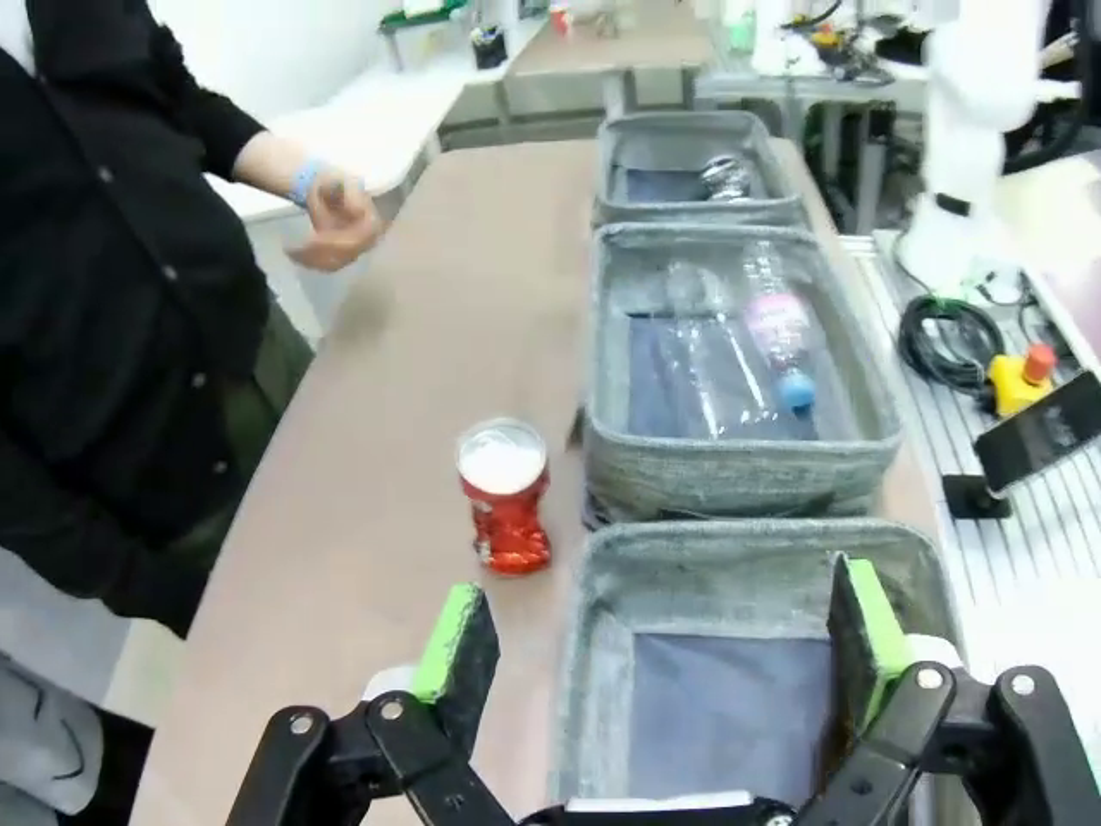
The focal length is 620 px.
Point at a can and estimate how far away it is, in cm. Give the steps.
Position in the image: (503, 451)
Opposite edges: (469, 497), (541, 495)
Size in pixels = sqrt((541 - 469)^2 + (497 - 495)^2) = 72 px
Actual size: about 4.4 cm
Distance = focal length * actual size / size in pixels = 620 * 4.4 / 72 = 37.9 cm
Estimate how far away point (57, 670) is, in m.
1.15
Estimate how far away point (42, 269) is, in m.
0.34
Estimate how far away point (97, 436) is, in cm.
41.1
